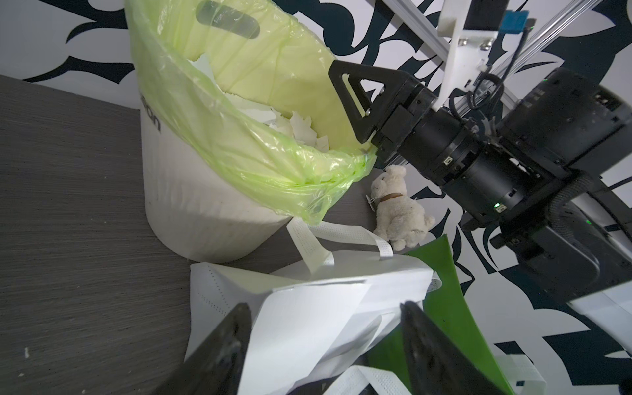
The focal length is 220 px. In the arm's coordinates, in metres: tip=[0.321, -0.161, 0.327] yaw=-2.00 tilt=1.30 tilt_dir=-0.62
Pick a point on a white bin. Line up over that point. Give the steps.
White bin: pixel (191, 211)
Spot straight below the gripper: (187, 384)
Gap right in the picture ≈ -0.072 m
Gap up in the picture ≈ 0.118 m
Picture right, in the arm's axes = (cos(yaw), sin(yaw)) = (cos(-2.00), sin(-2.00)) = (-0.416, -0.909)
Picture up, in the arm's axes = (-sin(yaw), cos(yaw)) = (0.909, -0.416)
Move = gap right · picture right + gap up · picture up = -0.072 · (-0.416, -0.909) + 0.118 · (0.909, -0.416) = (0.137, 0.016) m
Target = tip + move = (0.321, -0.161) + (0.137, 0.016) = (0.458, -0.145) m
Length of the move = √(0.137² + 0.016²) = 0.138 m
Lined up before moving (within 0.02 m)? 0.138 ≥ 0.02, so no
